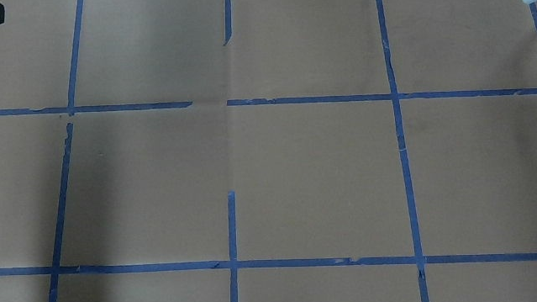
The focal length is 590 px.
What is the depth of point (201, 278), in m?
0.778
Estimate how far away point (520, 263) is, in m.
0.767
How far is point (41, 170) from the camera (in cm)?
85.9
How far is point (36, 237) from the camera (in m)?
0.817
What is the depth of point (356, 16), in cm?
93.8
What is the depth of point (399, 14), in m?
0.934
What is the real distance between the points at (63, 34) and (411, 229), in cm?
60.5
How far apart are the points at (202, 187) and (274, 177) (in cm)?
10.3
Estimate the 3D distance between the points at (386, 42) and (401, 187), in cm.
23.1
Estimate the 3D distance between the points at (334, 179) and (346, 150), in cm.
4.8
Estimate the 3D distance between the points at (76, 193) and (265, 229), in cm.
27.3
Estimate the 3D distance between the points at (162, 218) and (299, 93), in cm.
27.4
